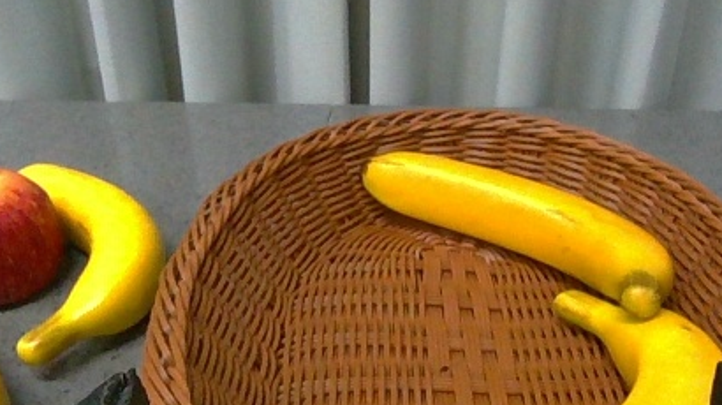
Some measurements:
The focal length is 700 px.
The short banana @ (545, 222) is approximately 0.039 meters in width.
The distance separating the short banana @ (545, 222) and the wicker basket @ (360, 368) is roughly 0.124 meters.
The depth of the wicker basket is 0.321 meters.
